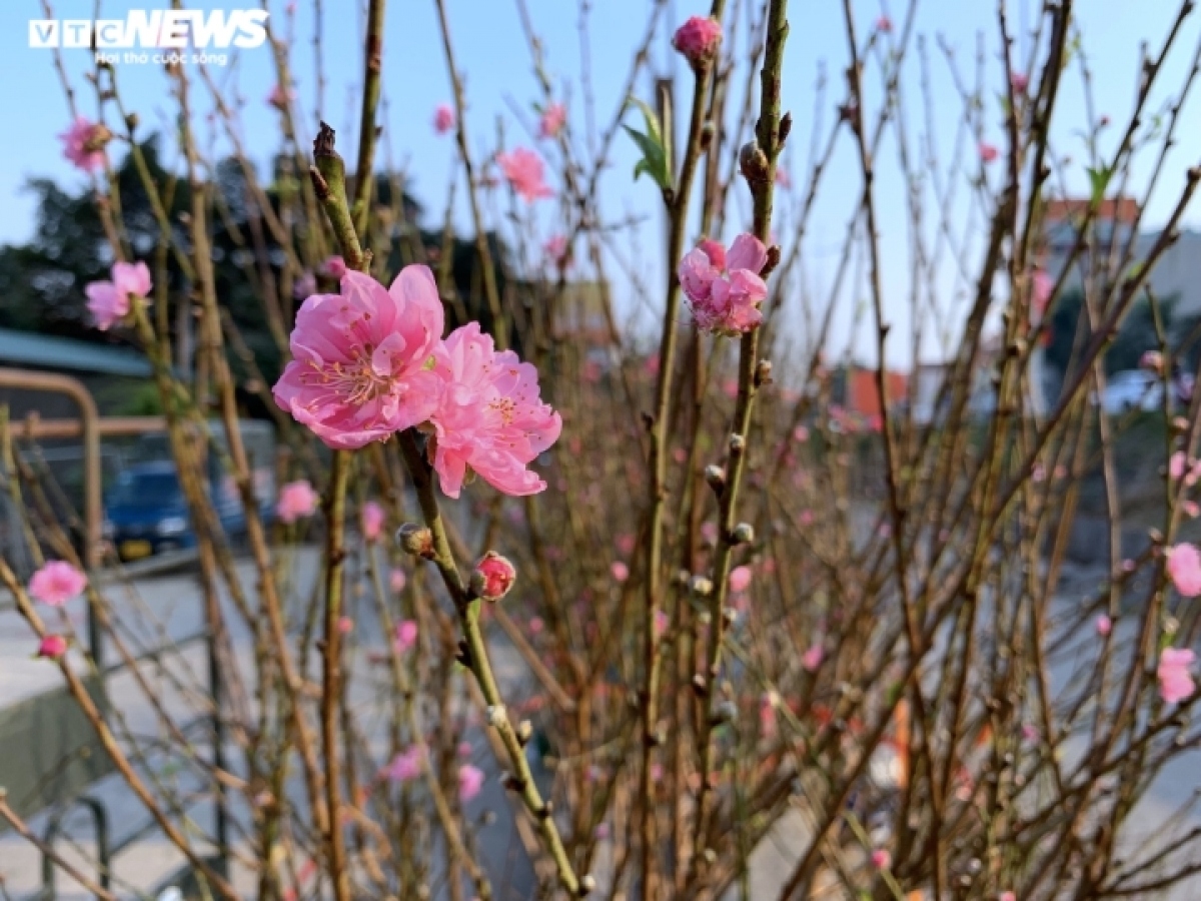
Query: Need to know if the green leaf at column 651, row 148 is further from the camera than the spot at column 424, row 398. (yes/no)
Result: yes
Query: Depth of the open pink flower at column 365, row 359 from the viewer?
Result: 26.7 cm
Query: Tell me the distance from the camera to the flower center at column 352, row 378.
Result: 26.7 cm
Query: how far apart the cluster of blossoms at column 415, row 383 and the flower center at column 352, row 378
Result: 1.7 cm
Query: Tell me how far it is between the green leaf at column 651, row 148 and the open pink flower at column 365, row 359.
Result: 12.7 cm
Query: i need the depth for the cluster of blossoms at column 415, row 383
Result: 25.9 cm
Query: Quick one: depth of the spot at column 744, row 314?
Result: 29.2 cm
